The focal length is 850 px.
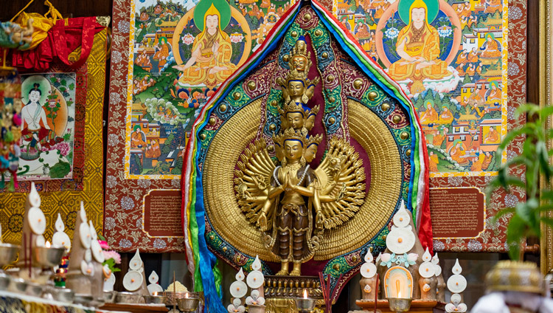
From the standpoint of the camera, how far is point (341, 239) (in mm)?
7254

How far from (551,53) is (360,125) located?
1.75 m

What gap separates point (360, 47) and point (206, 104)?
59.0 inches

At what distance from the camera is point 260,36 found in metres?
8.14

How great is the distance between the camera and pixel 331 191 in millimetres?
7277

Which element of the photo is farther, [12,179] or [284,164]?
[284,164]

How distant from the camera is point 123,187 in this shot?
812cm

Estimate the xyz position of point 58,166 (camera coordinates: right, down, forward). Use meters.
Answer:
(-2.12, 0.10, 8.28)

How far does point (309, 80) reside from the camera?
7570mm

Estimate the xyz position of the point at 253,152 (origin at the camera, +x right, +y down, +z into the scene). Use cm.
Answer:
(-21, -4, 764)

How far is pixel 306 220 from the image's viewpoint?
718 cm

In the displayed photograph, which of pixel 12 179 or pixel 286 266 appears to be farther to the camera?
pixel 286 266

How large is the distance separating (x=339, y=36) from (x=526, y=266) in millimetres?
4082

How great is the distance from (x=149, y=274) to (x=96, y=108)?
170cm

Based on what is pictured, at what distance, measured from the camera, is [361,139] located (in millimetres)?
7457

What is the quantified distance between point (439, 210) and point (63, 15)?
420 cm

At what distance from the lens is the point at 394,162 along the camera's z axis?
287 inches

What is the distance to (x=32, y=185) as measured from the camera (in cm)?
500

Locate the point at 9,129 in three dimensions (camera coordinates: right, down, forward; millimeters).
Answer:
(-1503, -152, 4793)

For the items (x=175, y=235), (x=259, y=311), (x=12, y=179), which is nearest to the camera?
(x=12, y=179)

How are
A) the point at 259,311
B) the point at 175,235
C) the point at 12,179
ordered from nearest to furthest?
the point at 12,179, the point at 259,311, the point at 175,235

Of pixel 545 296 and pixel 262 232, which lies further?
pixel 262 232

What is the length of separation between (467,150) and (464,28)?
1.12 meters
